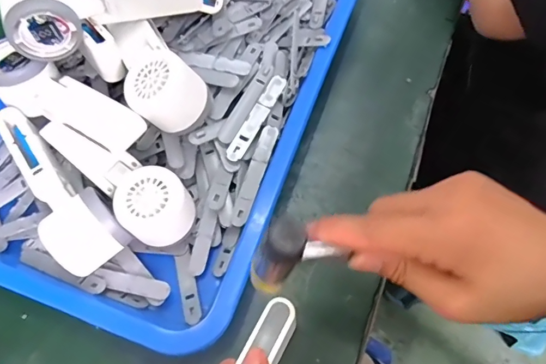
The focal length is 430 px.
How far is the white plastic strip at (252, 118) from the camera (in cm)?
38.9
